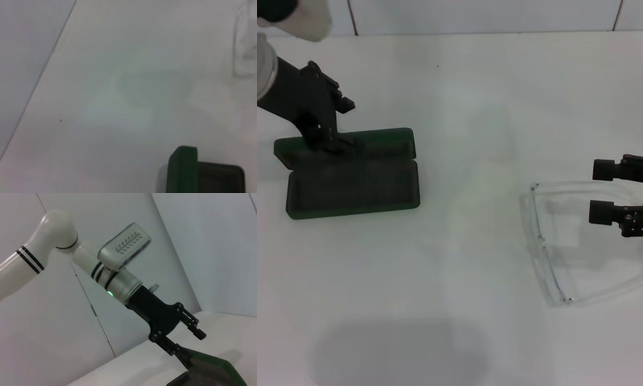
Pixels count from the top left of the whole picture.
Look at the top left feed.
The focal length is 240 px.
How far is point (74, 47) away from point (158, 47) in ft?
0.493

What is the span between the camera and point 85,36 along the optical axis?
17.39 inches

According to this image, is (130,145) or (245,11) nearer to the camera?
(130,145)

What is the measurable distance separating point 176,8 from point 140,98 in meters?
0.179

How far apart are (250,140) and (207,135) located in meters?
0.048

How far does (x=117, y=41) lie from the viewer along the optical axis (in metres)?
0.419

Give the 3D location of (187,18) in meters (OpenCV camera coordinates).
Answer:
(0.100, -0.129, 0.404)

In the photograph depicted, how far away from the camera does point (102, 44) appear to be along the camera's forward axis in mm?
423

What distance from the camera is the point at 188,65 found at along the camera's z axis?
0.361 m

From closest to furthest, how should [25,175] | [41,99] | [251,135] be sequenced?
[251,135] < [25,175] < [41,99]

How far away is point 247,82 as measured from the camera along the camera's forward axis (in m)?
0.326

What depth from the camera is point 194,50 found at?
37.1 centimetres

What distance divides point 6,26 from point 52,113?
13.9 cm

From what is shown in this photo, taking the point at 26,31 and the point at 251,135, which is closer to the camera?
the point at 251,135

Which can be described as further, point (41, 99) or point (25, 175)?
point (41, 99)

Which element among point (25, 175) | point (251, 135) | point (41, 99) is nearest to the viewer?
point (251, 135)

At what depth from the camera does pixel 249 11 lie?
0.379 metres

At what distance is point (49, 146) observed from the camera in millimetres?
357

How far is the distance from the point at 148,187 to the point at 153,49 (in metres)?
0.208

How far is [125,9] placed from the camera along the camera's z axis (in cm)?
45.0

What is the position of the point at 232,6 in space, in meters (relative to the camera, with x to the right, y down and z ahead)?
(0.169, -0.145, 0.392)

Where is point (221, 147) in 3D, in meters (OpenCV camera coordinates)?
(0.115, 0.060, 0.297)

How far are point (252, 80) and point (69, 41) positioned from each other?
305mm
